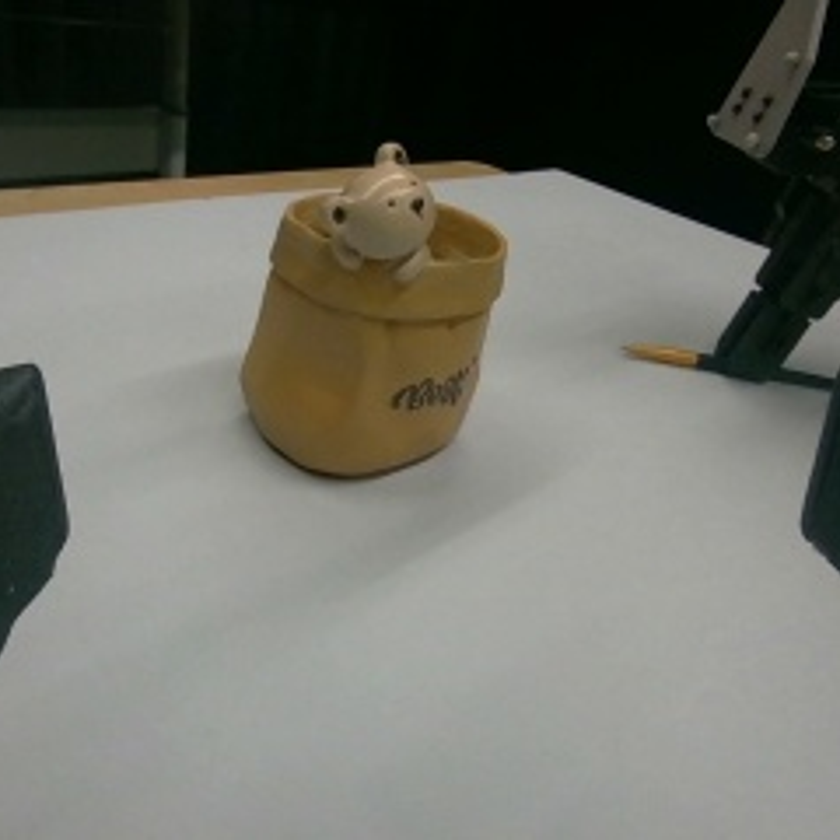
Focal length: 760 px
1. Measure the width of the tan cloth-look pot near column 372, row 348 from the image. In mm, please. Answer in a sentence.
The real width of the tan cloth-look pot near column 372, row 348 is roughly 75 millimeters.
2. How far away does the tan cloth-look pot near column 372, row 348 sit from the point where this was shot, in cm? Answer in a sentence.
The distance between the lens and the tan cloth-look pot near column 372, row 348 is 23.4 centimeters.
